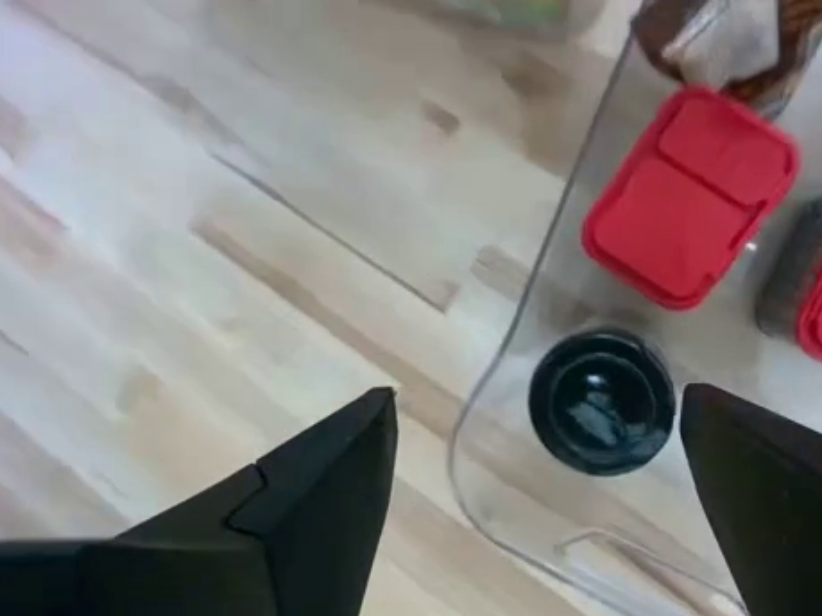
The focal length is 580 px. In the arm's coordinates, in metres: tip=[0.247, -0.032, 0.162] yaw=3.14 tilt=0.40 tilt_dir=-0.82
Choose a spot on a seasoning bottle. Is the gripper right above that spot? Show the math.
Seasoning bottle: at (600, 402)
Where the gripper would land: (595, 369)
Error right in the picture ≈ 0.001 m
Error up in the picture ≈ -0.010 m
Picture right, in the arm's axes = (cos(yaw), sin(yaw)) = (cos(3.14), sin(3.14)) = (-1.000, 0.002)
Picture up, in the arm's axes = (-sin(yaw), cos(yaw)) = (-0.002, -1.000)
Move = error right × picture right + error up × picture up = 0.001 × (-1.000, 0.002) + (-0.010) × (-0.002, -1.000) = (-0.001, 0.010) m
Goal = tip + move = (0.247, -0.032) + (-0.001, 0.010) = (0.246, -0.022) m
Distance to move = √((-0.001)² + 0.010²) = 0.010 m
Lined up (within 0.02 m)? 0.010 < 0.02, so yes
